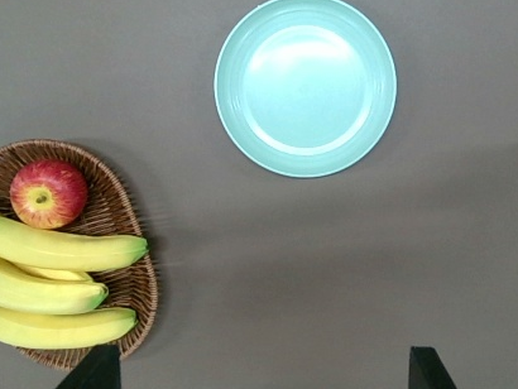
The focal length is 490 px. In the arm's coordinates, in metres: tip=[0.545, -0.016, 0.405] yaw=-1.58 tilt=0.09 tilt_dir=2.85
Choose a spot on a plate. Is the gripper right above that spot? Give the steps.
Plate: pixel (306, 77)
Where the gripper would land: (296, 166)
Error right in the picture ≈ 0.012 m
Error up in the picture ≈ 0.099 m
Picture right, in the arm's axes = (cos(yaw), sin(yaw)) = (cos(-1.58), sin(-1.58)) = (-0.009, -1.000)
Picture up, in the arm's axes = (-sin(yaw), cos(yaw)) = (1.000, -0.009)
Move = error right · picture right + error up · picture up = 0.012 · (-0.009, -1.000) + 0.099 · (1.000, -0.009) = (0.099, -0.013) m
Goal = tip + move = (0.545, -0.016) + (0.099, -0.013) = (0.644, -0.029) m
Distance to move = √(0.099² + (-0.013)²) = 0.100 m
Lined up (within 0.02 m)? 0.100 ≥ 0.02, so no
